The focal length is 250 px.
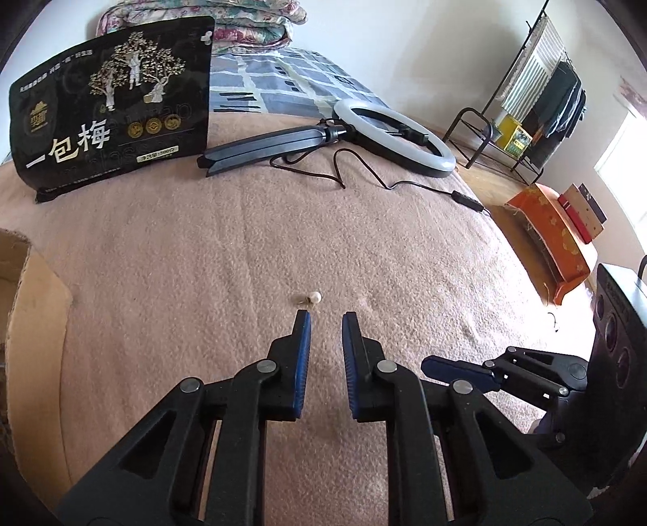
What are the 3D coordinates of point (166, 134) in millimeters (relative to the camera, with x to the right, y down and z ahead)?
(-154, -117, 187)

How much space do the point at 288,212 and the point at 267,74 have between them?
53.7 cm

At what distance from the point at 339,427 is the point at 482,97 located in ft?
7.921

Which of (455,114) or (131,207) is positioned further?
(455,114)

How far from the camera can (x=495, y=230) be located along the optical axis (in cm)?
35.1

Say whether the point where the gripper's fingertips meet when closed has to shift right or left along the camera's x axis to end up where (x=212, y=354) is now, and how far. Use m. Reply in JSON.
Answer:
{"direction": "left", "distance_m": 0.068}

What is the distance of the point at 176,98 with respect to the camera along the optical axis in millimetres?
168

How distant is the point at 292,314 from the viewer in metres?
0.166

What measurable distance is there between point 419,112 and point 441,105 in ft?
0.709

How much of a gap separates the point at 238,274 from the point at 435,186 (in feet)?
1.052

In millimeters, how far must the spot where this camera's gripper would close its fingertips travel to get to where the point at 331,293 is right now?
56

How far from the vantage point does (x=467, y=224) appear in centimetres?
31.9

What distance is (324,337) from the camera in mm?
163

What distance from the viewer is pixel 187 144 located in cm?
21.2

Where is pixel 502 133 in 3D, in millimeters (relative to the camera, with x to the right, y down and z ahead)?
(1350, -921, 1369)

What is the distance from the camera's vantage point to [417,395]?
0.062 meters

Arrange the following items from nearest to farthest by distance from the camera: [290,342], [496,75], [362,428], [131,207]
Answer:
[290,342]
[362,428]
[131,207]
[496,75]

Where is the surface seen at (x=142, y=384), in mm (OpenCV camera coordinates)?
(-108, 78, 104)

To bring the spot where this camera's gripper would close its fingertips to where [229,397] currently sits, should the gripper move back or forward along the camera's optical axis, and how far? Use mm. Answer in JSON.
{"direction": "back", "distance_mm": 69}

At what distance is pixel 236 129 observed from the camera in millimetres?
273

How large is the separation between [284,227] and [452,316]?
175mm

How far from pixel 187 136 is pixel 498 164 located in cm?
265.9

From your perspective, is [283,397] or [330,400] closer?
[283,397]

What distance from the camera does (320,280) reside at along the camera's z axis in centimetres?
19.0

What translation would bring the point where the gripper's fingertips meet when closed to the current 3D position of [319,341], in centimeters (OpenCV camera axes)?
(-0.3, 2.4, 3.0)

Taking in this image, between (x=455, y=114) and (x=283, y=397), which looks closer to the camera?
(x=283, y=397)

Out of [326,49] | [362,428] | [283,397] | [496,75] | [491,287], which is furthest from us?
[496,75]
